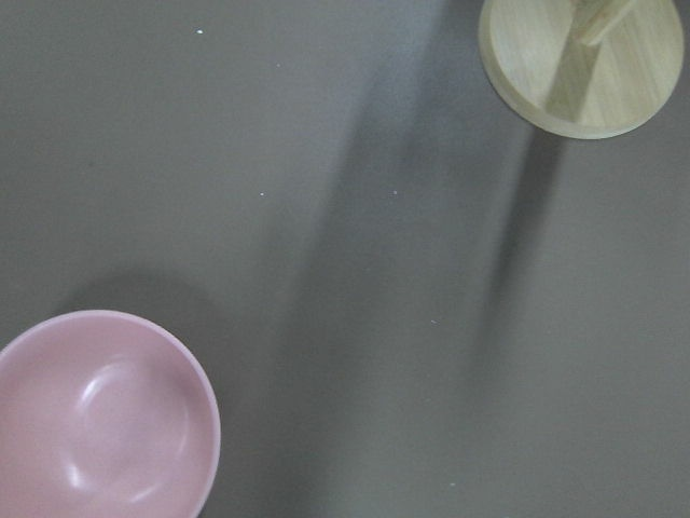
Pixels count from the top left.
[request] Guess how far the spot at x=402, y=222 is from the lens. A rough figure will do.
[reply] Approx. 14 inches.
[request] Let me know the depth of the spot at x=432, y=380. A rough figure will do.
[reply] Approx. 13 inches.
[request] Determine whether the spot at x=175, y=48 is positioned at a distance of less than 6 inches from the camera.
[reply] No.
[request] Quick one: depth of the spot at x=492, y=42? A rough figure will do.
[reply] Approx. 14 inches.
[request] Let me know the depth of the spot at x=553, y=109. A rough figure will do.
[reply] Approx. 14 inches.
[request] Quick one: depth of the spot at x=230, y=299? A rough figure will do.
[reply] Approx. 13 inches.
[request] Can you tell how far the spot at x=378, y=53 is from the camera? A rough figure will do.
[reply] Approx. 14 inches.
